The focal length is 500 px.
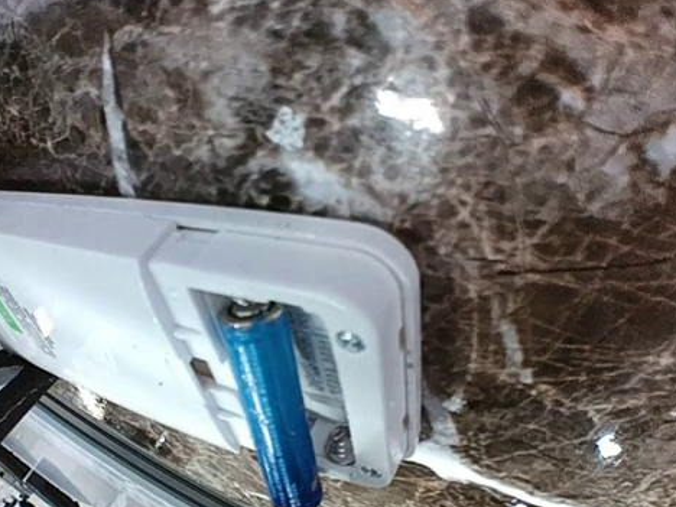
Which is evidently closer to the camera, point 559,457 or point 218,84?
point 218,84

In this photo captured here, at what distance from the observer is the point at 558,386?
7.1 cm

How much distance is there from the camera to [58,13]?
0.06m

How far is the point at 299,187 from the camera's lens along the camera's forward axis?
6.7 centimetres

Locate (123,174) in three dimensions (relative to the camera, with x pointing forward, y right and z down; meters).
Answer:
(0.080, -0.037, -0.014)

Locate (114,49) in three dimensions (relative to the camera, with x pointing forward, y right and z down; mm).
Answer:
(63, -32, -30)

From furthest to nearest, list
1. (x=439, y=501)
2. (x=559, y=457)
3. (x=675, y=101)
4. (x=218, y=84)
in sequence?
(x=439, y=501), (x=559, y=457), (x=218, y=84), (x=675, y=101)

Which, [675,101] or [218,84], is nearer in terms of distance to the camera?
[675,101]

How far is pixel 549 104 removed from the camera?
0.153 feet

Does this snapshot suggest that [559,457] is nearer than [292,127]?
No

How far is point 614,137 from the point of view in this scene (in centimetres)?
4.6

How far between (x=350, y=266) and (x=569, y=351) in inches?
1.38

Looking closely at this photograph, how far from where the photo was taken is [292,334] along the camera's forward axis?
0.238 ft

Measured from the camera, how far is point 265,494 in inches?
6.39

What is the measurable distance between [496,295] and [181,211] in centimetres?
4.7

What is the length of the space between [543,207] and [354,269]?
2.4cm

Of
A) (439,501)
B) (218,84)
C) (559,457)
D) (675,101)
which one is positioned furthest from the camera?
(439,501)

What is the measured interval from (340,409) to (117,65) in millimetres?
67

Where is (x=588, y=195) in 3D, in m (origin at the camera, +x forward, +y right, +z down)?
(0.051, 0.028, -0.007)

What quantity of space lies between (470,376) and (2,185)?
112 millimetres

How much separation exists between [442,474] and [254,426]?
0.05 metres

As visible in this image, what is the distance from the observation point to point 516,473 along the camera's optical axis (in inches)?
3.58

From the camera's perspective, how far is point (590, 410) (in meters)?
0.07
